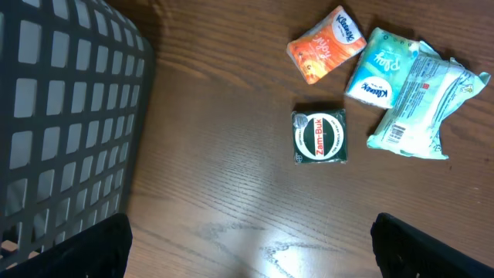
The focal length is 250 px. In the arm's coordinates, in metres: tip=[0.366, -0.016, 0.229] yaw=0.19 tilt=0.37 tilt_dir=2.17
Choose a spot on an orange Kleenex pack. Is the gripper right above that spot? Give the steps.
Orange Kleenex pack: pixel (332, 42)
Spot straight below the gripper: (276, 143)
Offset right in the picture ≈ 0.060 m
Offset up in the picture ≈ 0.116 m
Picture right, in the arm's axes = (cos(yaw), sin(yaw)) = (cos(0.19), sin(0.19)) = (0.982, 0.189)
Picture up, in the arm's axes = (-sin(yaw), cos(yaw)) = (-0.189, 0.982)
Move = offset right × picture right + offset up × picture up = 0.060 × (0.982, 0.189) + 0.116 × (-0.189, 0.982) = (0.037, 0.125) m
Goal = tip + move = (0.366, -0.016) + (0.037, 0.125) = (0.403, 0.109) m
Distance to move = √(0.037² + 0.125²) = 0.130 m
Lined up (within 0.02 m)? 0.130 ≥ 0.02, so no
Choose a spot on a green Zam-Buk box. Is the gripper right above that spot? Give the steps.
Green Zam-Buk box: pixel (319, 127)
Spot straight below the gripper: (276, 143)
Offset right in the picture ≈ 0.052 m
Offset up in the picture ≈ 0.025 m
Picture right, in the arm's axes = (cos(yaw), sin(yaw)) = (cos(0.19), sin(0.19)) = (0.982, 0.189)
Picture up, in the arm's axes = (-sin(yaw), cos(yaw)) = (-0.189, 0.982)
Move = offset right × picture right + offset up × picture up = 0.052 × (0.982, 0.189) + 0.025 × (-0.189, 0.982) = (0.046, 0.034) m
Goal = tip + move = (0.366, -0.016) + (0.046, 0.034) = (0.412, 0.018) m
Distance to move = √(0.046² + 0.034²) = 0.057 m
Lined up (within 0.02 m)? 0.057 ≥ 0.02, so no
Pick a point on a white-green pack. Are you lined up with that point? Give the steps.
White-green pack: pixel (440, 85)
Spot straight below the gripper: (276, 143)
Offset right in the picture ≈ 0.168 m
Offset up in the picture ≈ 0.070 m
Picture right, in the arm's axes = (cos(yaw), sin(yaw)) = (cos(0.19), sin(0.19)) = (0.982, 0.189)
Picture up, in the arm's axes = (-sin(yaw), cos(yaw)) = (-0.189, 0.982)
Move = offset right × picture right + offset up × picture up = 0.168 × (0.982, 0.189) + 0.070 × (-0.189, 0.982) = (0.152, 0.100) m
Goal = tip + move = (0.366, -0.016) + (0.152, 0.100) = (0.518, 0.084) m
Distance to move = √(0.152² + 0.100²) = 0.182 m
Lined up (within 0.02 m)? 0.182 ≥ 0.02, so no
